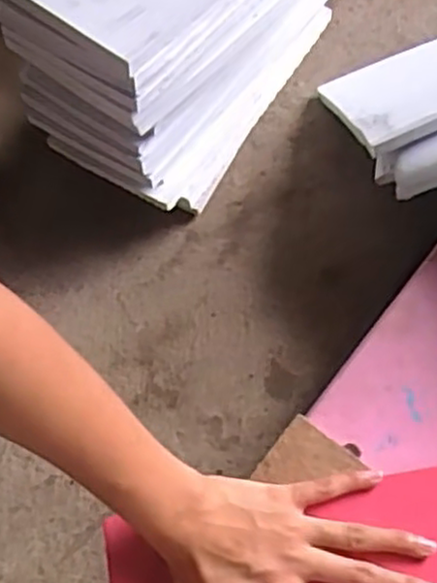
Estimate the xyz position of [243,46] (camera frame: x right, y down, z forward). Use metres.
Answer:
(0.021, -0.202, 0.585)

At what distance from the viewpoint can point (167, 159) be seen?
0.59m

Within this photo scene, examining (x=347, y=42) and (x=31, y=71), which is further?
(x=347, y=42)

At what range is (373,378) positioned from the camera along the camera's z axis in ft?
1.76

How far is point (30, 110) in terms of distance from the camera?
61.9 centimetres

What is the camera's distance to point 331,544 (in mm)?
454

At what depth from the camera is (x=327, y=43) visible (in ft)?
2.48

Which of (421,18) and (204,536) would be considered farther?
(421,18)

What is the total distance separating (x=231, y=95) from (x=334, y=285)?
0.618ft

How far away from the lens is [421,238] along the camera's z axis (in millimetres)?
637

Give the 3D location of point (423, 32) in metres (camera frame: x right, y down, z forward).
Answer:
(0.216, -0.273, 0.760)

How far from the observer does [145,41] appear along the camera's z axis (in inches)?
18.44

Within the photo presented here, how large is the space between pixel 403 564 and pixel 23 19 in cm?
45.1

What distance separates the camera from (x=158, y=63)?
0.49 m

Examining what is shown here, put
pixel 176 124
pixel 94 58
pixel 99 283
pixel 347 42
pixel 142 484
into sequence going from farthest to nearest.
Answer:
pixel 347 42
pixel 99 283
pixel 176 124
pixel 94 58
pixel 142 484

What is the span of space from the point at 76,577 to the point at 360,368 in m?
0.26

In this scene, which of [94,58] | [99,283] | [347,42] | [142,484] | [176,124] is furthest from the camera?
[347,42]

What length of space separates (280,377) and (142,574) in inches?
8.21

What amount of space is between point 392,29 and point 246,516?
0.55 meters

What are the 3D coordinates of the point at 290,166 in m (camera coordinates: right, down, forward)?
(0.067, -0.119, 0.682)

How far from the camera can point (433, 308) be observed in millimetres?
562

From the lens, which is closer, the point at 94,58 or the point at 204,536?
the point at 204,536

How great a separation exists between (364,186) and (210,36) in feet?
0.71
